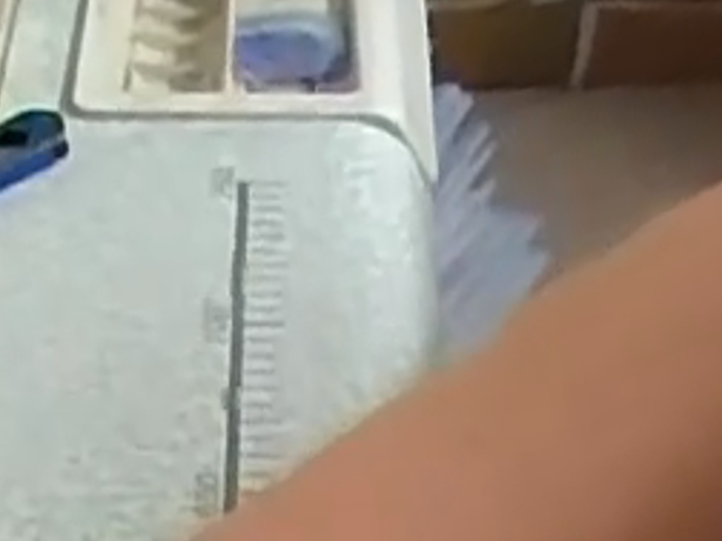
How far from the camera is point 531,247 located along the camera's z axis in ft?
4.32

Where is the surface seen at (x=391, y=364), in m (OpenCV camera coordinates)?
(0.007, 0.022, 0.388)

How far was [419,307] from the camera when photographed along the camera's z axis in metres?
0.41

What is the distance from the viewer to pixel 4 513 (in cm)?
34.5

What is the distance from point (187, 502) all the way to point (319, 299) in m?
0.07

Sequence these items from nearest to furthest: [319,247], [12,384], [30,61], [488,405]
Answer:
[488,405] < [12,384] < [319,247] < [30,61]

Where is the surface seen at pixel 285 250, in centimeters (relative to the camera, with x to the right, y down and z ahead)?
(-1.9, -0.5, 40.9)

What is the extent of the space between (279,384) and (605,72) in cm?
141.1

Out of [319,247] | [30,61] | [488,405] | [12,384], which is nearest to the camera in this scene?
[488,405]

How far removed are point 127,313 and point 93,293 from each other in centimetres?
1.2

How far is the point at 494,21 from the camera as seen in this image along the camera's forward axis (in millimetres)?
1608

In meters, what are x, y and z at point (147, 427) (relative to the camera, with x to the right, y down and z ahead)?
(-0.048, 0.035, 0.363)

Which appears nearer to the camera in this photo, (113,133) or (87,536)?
(87,536)

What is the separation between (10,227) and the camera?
409mm

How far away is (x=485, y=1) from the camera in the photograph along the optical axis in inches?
61.65

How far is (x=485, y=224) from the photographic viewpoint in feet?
4.21

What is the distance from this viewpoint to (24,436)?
35.9 cm

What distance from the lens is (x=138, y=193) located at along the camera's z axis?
16.58 inches

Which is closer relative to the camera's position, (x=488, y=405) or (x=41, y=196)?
(x=488, y=405)

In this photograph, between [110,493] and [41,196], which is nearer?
[110,493]

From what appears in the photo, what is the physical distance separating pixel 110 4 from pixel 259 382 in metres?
0.15

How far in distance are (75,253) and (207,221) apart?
35 millimetres

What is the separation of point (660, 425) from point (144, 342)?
12.3 cm
